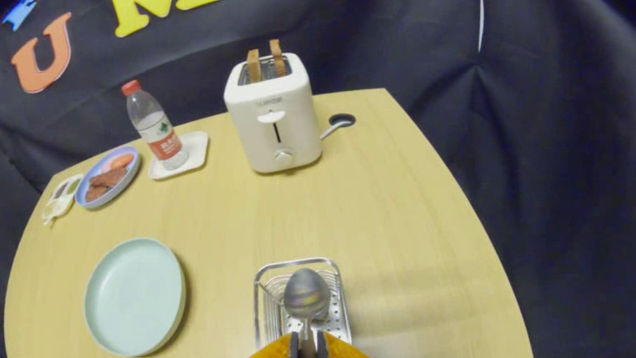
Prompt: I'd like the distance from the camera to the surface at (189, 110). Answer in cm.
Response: 72 cm

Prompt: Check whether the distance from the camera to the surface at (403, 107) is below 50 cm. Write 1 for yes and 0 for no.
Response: 0

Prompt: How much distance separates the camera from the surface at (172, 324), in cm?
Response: 23 cm

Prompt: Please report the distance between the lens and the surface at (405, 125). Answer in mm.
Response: 514 mm

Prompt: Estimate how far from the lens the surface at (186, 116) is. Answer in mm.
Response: 731 mm

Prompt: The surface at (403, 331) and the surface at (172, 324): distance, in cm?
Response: 27 cm

